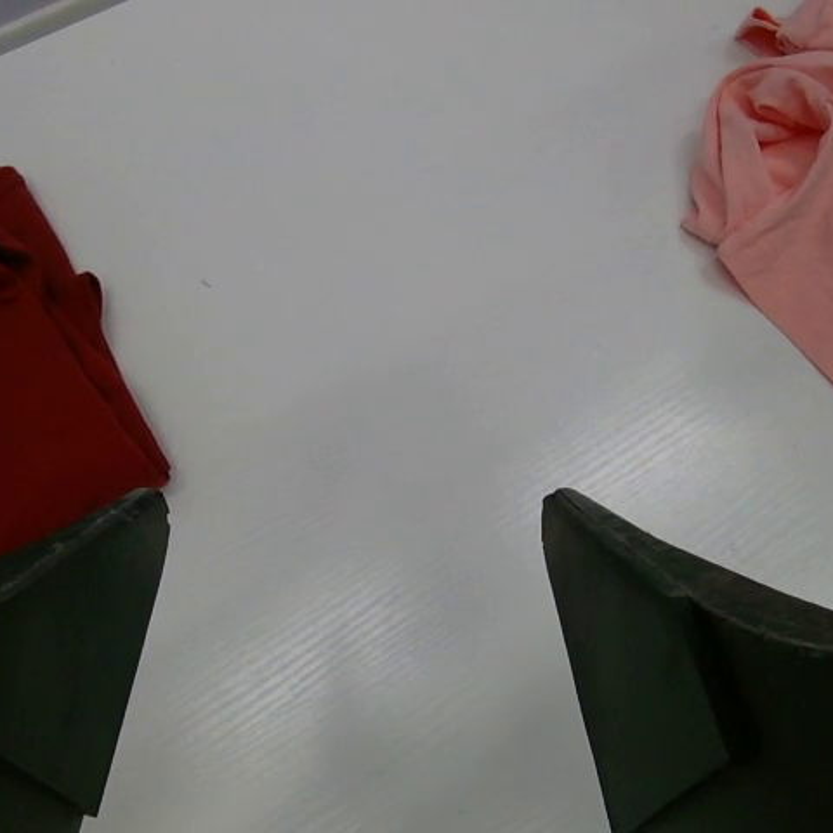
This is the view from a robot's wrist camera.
Input: distance from fingertips to the pink cloth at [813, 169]?
Output: 33.2 centimeters
